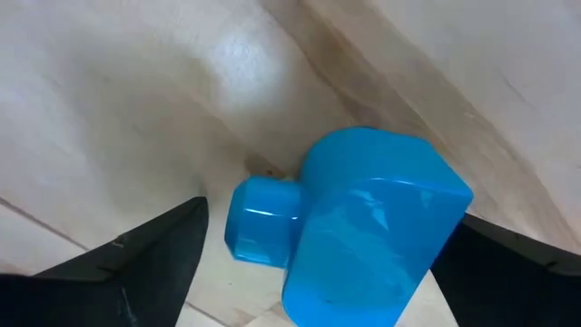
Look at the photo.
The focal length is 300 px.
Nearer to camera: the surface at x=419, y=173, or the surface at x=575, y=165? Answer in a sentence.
Between the surface at x=419, y=173 and the surface at x=575, y=165, the one closer to the camera is the surface at x=419, y=173.
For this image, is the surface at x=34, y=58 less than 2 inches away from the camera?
no
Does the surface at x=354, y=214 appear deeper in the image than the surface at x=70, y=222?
no
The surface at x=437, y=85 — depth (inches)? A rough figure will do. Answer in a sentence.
From the lens, the surface at x=437, y=85 is about 3 inches away.
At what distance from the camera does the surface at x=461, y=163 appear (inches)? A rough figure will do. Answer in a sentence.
From the lens, the surface at x=461, y=163 is about 4 inches away.
